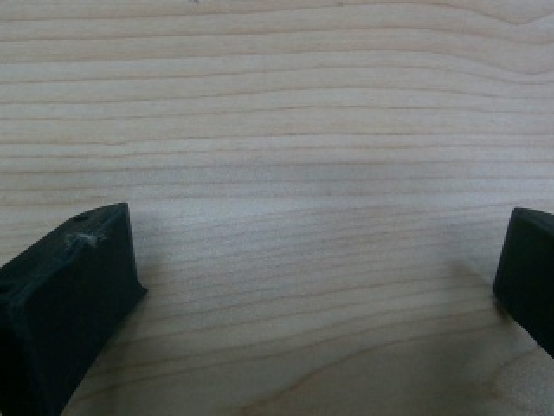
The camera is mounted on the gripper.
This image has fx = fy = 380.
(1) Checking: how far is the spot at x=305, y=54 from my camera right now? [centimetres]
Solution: about 13.0 centimetres
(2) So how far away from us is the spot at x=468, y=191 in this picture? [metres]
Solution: about 0.107 metres
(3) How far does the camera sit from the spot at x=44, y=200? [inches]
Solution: about 4.2 inches
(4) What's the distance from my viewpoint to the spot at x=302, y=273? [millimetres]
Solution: about 97 millimetres
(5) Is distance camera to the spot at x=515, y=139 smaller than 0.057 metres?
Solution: nope
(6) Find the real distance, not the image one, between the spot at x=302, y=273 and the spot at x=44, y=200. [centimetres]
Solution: about 7.6 centimetres
